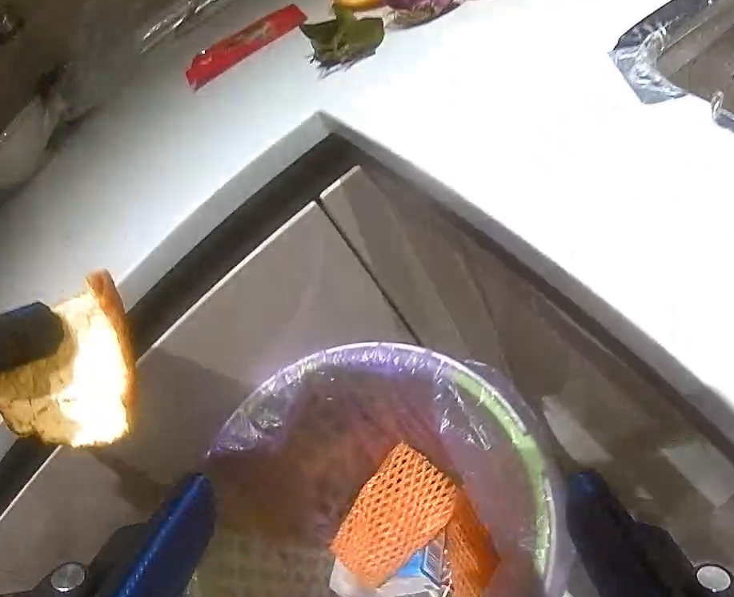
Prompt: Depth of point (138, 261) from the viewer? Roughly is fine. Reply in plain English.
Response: The range from the camera to point (138, 261) is 26 cm.

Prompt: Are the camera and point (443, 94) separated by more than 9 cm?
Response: yes

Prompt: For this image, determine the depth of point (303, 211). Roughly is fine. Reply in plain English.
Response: The z-distance from the camera to point (303, 211) is 31 cm.

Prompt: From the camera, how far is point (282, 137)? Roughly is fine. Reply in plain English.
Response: Looking through the camera, point (282, 137) is about 27 cm away.

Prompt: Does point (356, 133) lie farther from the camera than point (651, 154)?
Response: yes

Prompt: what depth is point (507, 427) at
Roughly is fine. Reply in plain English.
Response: The distance from the camera to point (507, 427) is 28 cm.

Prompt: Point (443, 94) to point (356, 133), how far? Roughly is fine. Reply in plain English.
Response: The straight-line distance between point (443, 94) and point (356, 133) is 5 cm.

